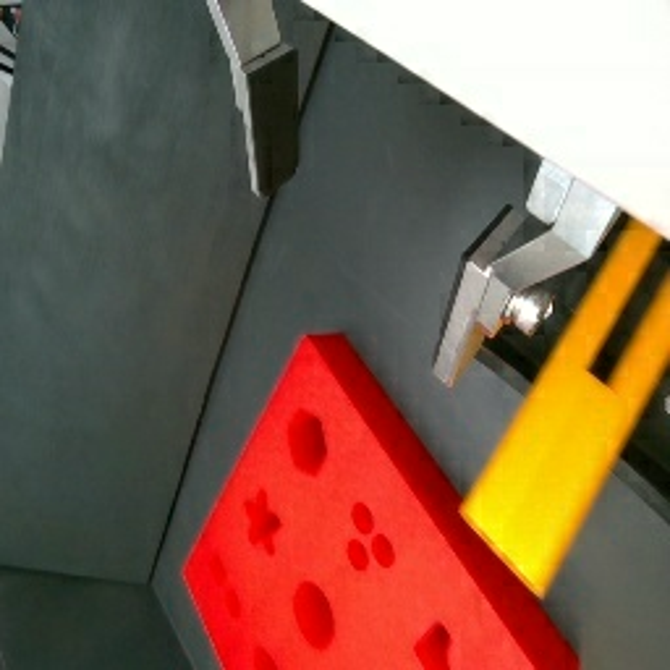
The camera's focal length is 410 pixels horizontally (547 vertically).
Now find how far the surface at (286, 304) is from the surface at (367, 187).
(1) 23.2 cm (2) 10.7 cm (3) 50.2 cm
2

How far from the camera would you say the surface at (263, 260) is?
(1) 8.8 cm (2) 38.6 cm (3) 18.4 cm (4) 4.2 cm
2

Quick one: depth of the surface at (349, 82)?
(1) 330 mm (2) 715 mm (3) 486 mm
1

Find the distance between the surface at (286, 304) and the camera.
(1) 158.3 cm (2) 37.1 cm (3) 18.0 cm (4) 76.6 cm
2

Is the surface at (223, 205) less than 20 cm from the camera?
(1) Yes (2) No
2

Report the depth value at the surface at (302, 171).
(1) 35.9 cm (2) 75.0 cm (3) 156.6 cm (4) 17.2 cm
1

